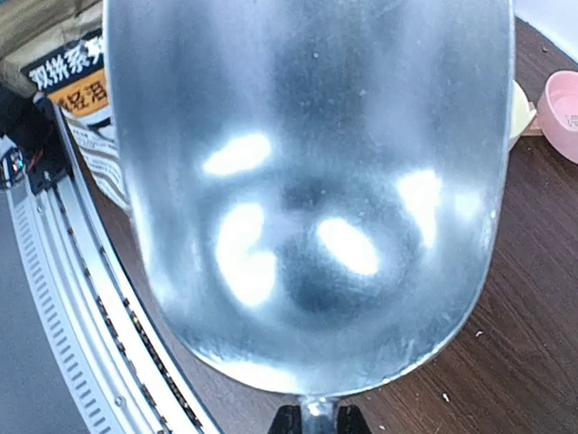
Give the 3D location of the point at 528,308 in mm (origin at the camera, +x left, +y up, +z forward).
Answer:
(-239, -92, 316)

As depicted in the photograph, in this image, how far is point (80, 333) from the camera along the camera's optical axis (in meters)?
0.36

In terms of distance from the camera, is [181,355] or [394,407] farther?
[181,355]

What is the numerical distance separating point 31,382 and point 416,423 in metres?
0.42

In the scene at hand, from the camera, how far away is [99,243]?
1.326 ft

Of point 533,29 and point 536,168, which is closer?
point 536,168

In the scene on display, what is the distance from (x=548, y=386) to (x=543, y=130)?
11.67 inches

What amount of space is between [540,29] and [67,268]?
799 millimetres

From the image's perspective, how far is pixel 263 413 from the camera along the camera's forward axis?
1.018 feet

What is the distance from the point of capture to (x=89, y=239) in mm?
408

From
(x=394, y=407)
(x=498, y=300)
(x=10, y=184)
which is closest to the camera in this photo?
(x=394, y=407)

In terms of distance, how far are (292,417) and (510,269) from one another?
34.3cm

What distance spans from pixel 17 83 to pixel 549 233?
477mm

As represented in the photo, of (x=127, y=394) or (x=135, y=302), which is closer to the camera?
(x=127, y=394)

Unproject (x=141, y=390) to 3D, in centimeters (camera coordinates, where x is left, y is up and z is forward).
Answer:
(14.9, -17.1, 33.0)

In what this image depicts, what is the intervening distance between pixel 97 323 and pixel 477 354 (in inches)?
15.32

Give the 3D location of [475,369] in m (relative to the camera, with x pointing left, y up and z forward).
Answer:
(-0.172, -0.143, 0.302)

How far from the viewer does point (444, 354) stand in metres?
0.31

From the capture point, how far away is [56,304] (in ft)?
1.23

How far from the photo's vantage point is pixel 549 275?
0.33 m

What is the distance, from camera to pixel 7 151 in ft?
1.62

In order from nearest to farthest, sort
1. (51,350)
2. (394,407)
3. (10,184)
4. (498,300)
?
(394,407) → (498,300) → (51,350) → (10,184)

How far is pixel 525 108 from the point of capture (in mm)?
354
